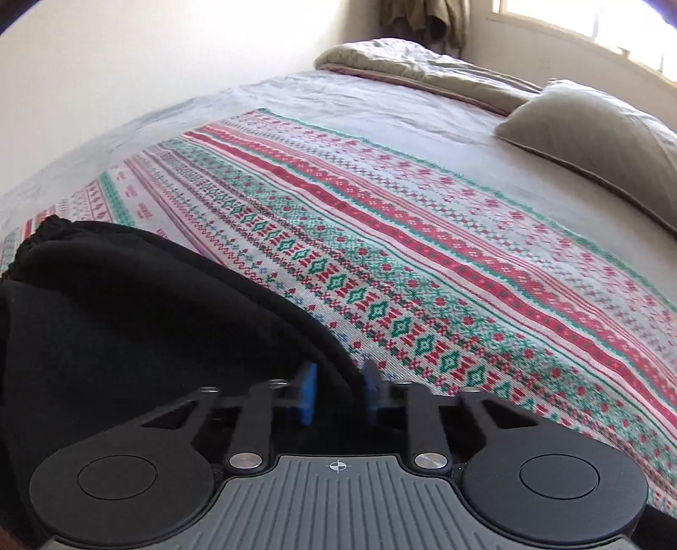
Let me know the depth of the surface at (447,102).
approx. 579 millimetres
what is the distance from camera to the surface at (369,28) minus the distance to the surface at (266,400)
approx. 1348 millimetres
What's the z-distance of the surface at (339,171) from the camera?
approx. 302 millimetres
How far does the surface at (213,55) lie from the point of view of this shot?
approx. 1010 millimetres
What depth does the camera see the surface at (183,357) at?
approx. 143 millimetres
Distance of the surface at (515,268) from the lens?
approx. 211 millimetres
